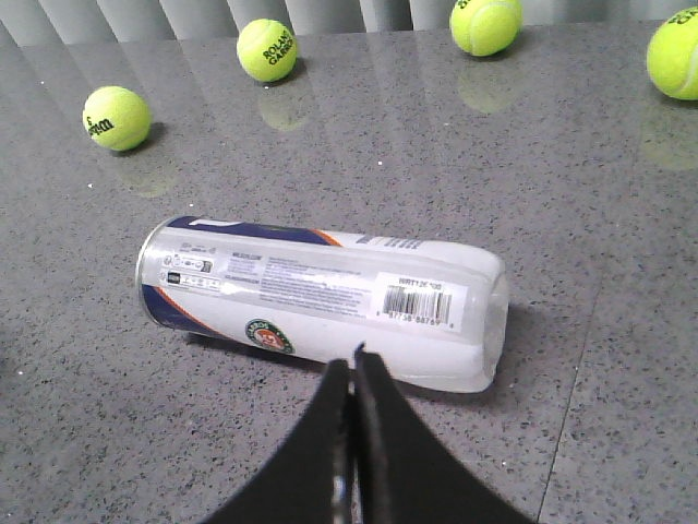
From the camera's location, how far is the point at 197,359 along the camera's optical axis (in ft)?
1.094

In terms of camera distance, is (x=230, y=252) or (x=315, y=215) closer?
(x=230, y=252)

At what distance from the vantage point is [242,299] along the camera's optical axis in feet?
0.929

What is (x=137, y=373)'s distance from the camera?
0.339 meters

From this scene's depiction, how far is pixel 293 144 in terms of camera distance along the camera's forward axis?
0.502m

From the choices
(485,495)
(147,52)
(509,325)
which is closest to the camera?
(485,495)

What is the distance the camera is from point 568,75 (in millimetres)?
458

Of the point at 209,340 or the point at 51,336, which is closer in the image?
the point at 209,340

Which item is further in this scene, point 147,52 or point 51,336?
point 147,52

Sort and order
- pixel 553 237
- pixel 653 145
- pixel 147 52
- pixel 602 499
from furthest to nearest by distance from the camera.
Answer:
pixel 147 52, pixel 653 145, pixel 553 237, pixel 602 499

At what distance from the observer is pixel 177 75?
72.4cm

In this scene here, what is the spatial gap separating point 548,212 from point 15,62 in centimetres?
106.1

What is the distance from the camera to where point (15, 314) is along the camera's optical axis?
42.1cm

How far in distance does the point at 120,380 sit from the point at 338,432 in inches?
11.73

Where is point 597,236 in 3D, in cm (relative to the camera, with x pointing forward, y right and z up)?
(32.1, 14.6, 0.9)

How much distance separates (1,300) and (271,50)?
35.7 cm

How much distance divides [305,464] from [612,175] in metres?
0.342

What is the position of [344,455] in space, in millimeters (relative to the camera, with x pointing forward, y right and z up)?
(77, -1, -29)

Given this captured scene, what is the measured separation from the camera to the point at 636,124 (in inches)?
15.23

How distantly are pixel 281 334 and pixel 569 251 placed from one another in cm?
17.6

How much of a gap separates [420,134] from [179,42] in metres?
0.545

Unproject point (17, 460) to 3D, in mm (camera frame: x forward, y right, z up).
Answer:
(314, -196, -122)

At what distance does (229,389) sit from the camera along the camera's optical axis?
12.18 inches
